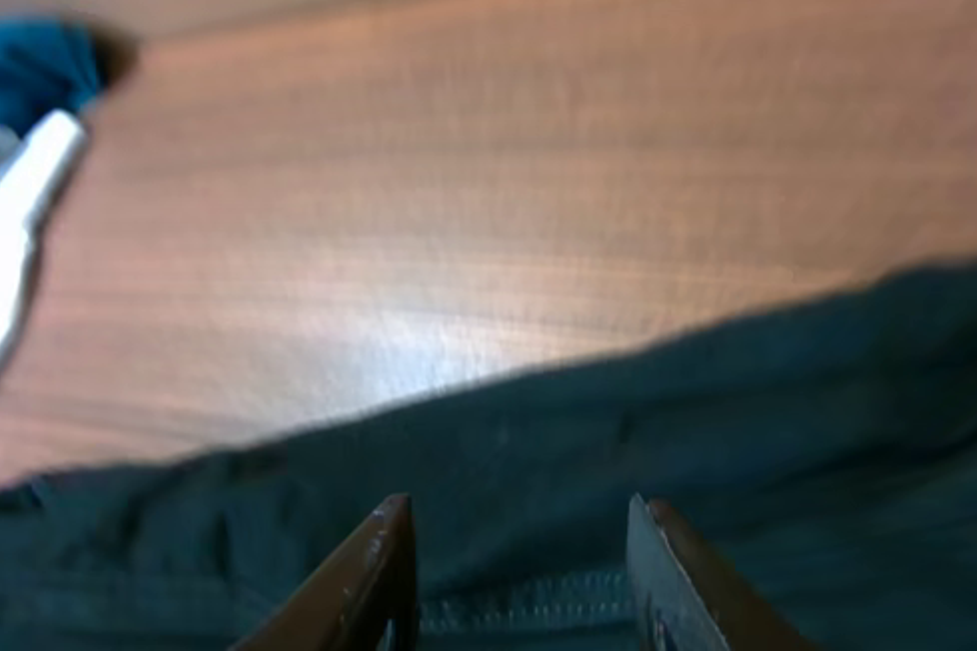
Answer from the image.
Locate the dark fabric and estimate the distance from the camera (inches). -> <864, 412>, 7.0 inches
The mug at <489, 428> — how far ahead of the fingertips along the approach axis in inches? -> Not in this picture
